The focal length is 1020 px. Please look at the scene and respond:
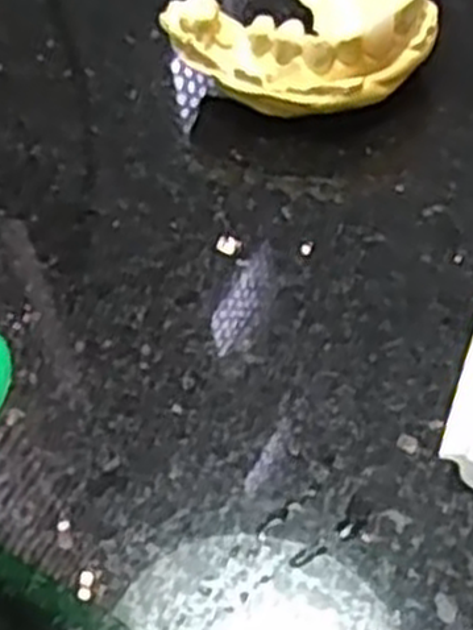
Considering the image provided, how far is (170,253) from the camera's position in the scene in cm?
24.1

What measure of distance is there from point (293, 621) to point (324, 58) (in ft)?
0.448

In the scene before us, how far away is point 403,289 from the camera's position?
227 mm

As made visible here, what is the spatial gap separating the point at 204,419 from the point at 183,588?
0.124 ft

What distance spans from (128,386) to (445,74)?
0.412 ft

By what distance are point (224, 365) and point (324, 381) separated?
22 millimetres

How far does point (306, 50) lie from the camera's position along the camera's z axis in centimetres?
25.0

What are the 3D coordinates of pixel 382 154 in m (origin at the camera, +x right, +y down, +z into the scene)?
(0.037, -0.040, 0.256)

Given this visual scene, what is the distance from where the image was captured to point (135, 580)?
0.186 m

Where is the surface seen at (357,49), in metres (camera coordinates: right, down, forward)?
(0.029, -0.063, 0.249)

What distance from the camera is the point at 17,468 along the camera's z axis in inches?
8.06

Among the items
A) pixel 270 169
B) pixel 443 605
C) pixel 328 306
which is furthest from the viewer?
pixel 270 169

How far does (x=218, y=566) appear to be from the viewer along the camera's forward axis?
0.186 m

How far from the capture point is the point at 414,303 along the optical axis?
0.224 metres

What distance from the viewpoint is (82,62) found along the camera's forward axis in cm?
29.1

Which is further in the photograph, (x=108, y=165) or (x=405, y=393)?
(x=108, y=165)

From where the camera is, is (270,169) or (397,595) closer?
(397,595)

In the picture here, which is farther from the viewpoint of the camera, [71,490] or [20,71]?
[20,71]

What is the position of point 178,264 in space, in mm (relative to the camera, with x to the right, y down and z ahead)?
(-13, -11, 238)

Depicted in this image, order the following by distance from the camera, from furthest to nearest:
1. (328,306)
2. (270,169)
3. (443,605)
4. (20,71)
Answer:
1. (20,71)
2. (270,169)
3. (328,306)
4. (443,605)

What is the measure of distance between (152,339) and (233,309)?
0.063ft

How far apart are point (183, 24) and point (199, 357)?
8.9 centimetres

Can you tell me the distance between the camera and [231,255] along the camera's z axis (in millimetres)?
238
